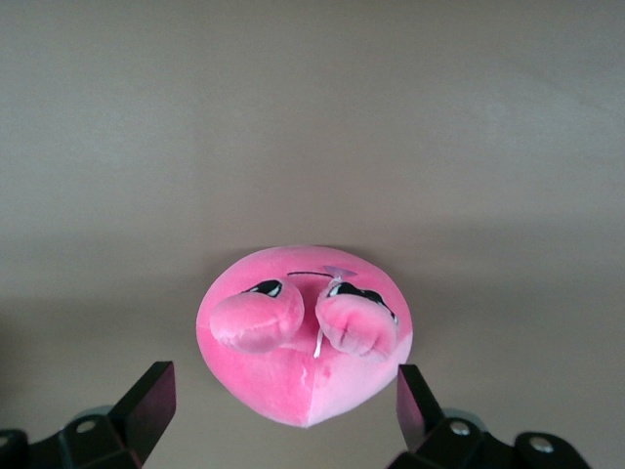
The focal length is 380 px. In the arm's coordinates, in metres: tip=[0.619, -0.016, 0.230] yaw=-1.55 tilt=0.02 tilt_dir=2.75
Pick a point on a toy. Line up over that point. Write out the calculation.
Toy: at (305, 326)
Where the gripper would land: (296, 325)
Gap right in the image ≈ 0.005 m
Gap up in the image ≈ -0.011 m
Image right, in the arm's axes = (cos(yaw), sin(yaw)) = (cos(-1.55), sin(-1.55)) = (0.021, -1.000)
Image up, in the arm's axes = (-sin(yaw), cos(yaw)) = (1.000, 0.021)
Move = gap right × image right + gap up × image up = 0.005 × (0.021, -1.000) + (-0.011) × (1.000, 0.021) = (-0.011, -0.005) m
Goal = tip + move = (0.619, -0.016) + (-0.011, -0.005) = (0.608, -0.021) m
Distance to move = √((-0.011)² + (-0.005)²) = 0.012 m
Already lined up (within 0.02 m)? 0.012 < 0.02, so yes
